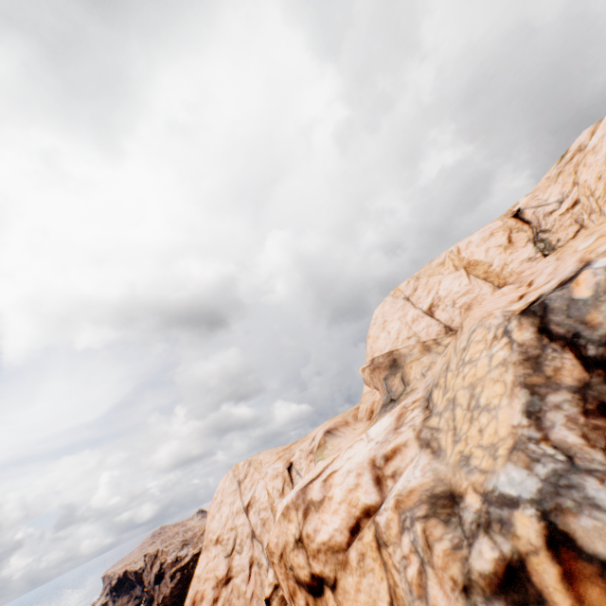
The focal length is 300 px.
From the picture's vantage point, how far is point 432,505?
10961 millimetres

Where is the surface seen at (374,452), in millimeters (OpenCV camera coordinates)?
(3480, 7260, 14750)

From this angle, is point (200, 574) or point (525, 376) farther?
point (200, 574)

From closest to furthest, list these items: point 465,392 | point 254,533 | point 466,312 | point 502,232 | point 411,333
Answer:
point 465,392 → point 502,232 → point 466,312 → point 411,333 → point 254,533

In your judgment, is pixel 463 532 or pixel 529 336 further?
pixel 529 336

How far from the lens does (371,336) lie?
136ft

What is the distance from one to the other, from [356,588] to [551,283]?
14852mm

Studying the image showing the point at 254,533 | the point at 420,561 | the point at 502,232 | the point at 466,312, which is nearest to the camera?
the point at 420,561

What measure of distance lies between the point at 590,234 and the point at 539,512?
42.3 ft

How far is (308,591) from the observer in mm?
14953

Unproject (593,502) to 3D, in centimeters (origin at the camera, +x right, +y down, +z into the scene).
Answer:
(698, 479, 729)

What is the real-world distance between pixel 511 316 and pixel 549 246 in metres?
17.7

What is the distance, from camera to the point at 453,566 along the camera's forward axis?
30.7 feet

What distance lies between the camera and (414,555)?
10.7 m

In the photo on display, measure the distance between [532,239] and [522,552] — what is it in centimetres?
2541

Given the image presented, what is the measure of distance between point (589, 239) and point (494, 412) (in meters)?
9.61

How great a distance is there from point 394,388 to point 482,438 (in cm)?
2194

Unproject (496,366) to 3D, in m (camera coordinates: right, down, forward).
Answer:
(7.24, 2.39, 11.34)

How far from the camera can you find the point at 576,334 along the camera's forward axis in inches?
402

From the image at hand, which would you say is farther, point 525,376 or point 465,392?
point 465,392

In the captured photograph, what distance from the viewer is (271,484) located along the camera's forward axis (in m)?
39.7

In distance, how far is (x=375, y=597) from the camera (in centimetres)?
1199

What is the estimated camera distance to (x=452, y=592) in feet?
30.5
